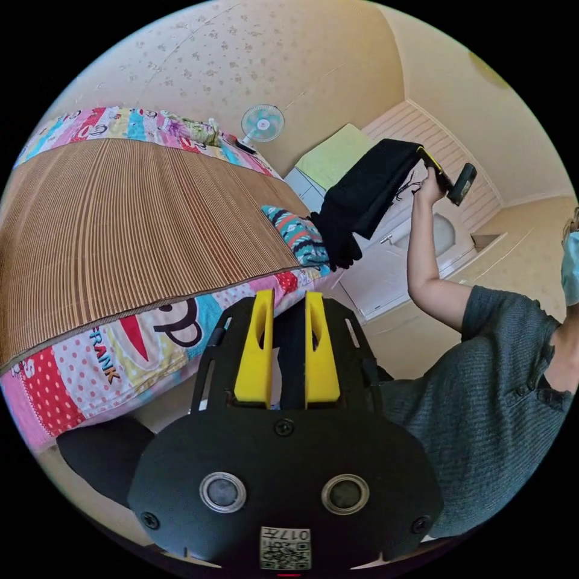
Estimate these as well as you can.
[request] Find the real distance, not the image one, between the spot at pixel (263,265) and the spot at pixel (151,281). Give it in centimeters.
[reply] Estimated: 36.8 cm.
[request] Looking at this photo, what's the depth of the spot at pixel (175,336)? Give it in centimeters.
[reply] Roughly 27.5 cm from the viewpoint.
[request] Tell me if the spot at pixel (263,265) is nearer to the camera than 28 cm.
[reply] no
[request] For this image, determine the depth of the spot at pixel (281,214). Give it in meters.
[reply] 0.769 m or so.
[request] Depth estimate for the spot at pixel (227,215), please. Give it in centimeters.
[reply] It's roughly 58.8 cm from the lens.
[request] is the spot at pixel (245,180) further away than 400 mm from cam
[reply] yes
